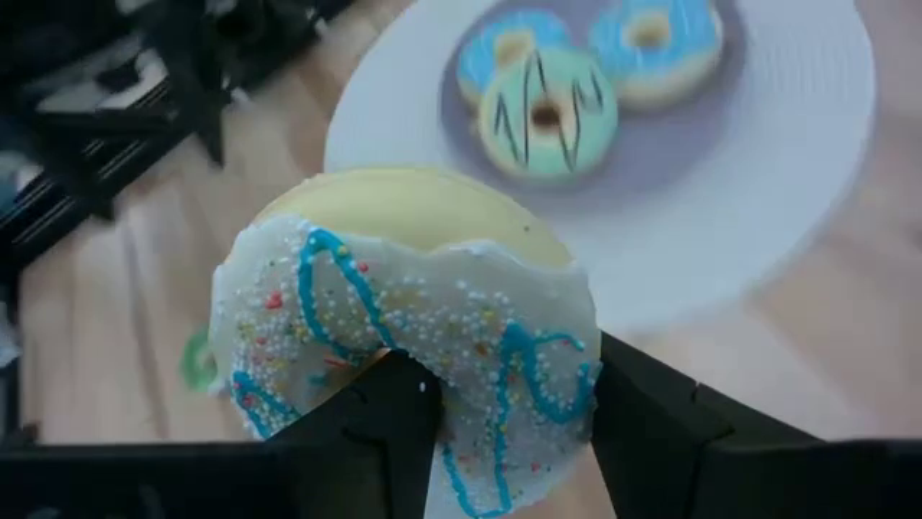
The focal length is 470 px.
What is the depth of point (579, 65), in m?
0.289
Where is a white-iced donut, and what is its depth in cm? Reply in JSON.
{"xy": [395, 258], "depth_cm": 7.7}
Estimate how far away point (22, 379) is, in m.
0.423
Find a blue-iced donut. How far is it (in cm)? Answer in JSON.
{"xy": [654, 36], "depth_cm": 28.8}
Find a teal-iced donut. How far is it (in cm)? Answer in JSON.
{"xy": [549, 105], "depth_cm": 28.3}
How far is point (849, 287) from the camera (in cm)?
22.8
